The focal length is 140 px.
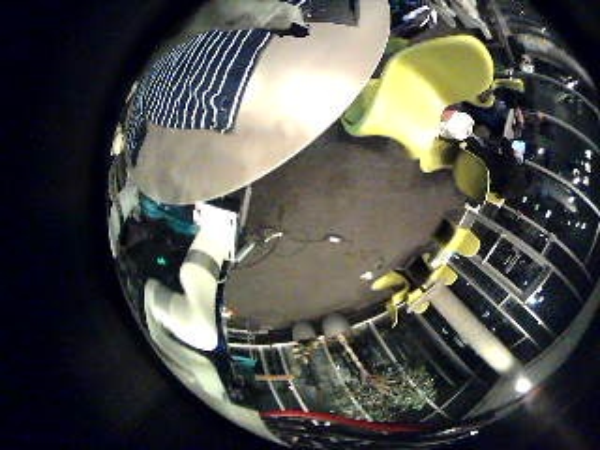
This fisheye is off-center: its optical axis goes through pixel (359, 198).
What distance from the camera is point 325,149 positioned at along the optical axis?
39.32 inches

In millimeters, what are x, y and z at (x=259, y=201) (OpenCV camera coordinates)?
(-759, 25, 927)

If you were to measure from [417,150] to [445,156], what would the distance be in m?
0.87

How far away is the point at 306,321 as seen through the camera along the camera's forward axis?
1982 mm

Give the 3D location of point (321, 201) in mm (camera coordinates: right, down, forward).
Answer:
(-325, 28, 1166)

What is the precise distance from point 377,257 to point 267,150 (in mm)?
1951

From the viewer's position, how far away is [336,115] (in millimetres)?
272

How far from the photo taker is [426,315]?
3926 mm

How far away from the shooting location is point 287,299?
151.7 centimetres

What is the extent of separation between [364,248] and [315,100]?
5.436 feet

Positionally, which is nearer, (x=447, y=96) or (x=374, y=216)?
(x=447, y=96)

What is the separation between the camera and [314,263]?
4.690ft

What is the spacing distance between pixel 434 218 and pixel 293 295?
2391 millimetres

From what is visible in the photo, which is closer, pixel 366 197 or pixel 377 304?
pixel 366 197

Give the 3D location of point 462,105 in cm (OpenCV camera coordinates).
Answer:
(146.4, -132.2, 149.3)

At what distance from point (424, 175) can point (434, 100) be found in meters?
1.02

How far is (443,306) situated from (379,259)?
2200mm

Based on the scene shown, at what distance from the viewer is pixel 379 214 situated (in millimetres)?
1533

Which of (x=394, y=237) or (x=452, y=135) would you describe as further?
(x=394, y=237)

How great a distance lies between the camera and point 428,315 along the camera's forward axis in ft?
12.76

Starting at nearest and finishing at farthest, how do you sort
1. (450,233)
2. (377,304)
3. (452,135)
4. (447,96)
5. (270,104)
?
(270,104), (447,96), (452,135), (450,233), (377,304)

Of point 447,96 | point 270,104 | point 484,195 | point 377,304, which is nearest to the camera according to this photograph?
point 270,104

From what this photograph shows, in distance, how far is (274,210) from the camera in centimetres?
101.3
